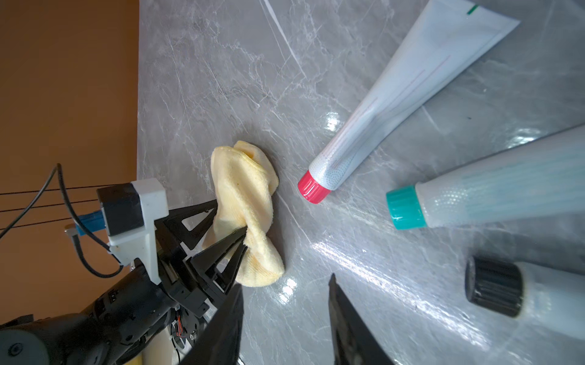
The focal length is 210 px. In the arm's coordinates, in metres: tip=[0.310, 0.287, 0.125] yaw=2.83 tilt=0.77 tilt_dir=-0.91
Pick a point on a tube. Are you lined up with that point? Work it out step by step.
Tube: at (527, 181)
Where the gripper would land if it went straight down: (366, 234)
Error right in the image ≈ 0.088 m
Error up in the image ≈ 0.050 m
Image right, in the arm's axes = (cos(yaw), sin(yaw)) = (cos(2.83), sin(2.83)) = (-0.952, 0.307)
Image up, in the arm's axes = (-sin(yaw), cos(yaw)) = (-0.307, -0.952)
Move = error right × image right + error up × image up = 0.088 × (-0.952, 0.307) + 0.050 × (-0.307, -0.952) = (-0.099, -0.021) m
Target = tip + move = (0.310, 0.287) + (-0.099, -0.021) = (0.211, 0.266) m
Length of the move = √((-0.099)² + (-0.021)²) = 0.101 m
Lined up (within 0.02 m)? 0.101 ≥ 0.02, so no
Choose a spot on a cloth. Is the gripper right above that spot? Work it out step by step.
Cloth: at (244, 176)
Where the gripper would land if it went straight down: (366, 234)
Error right in the image ≈ -0.127 m
Error up in the image ≈ 0.044 m
Image right, in the arm's axes = (cos(yaw), sin(yaw)) = (cos(2.83), sin(2.83)) = (-0.952, 0.307)
Image up, in the arm's axes = (-sin(yaw), cos(yaw)) = (-0.307, -0.952)
Move = error right × image right + error up × image up = -0.127 × (-0.952, 0.307) + 0.044 × (-0.307, -0.952) = (0.107, -0.081) m
Target = tip + move = (0.310, 0.287) + (0.107, -0.081) = (0.417, 0.206) m
Length of the move = √(0.107² + (-0.081)²) = 0.134 m
Lined up (within 0.02 m)? 0.134 ≥ 0.02, so no
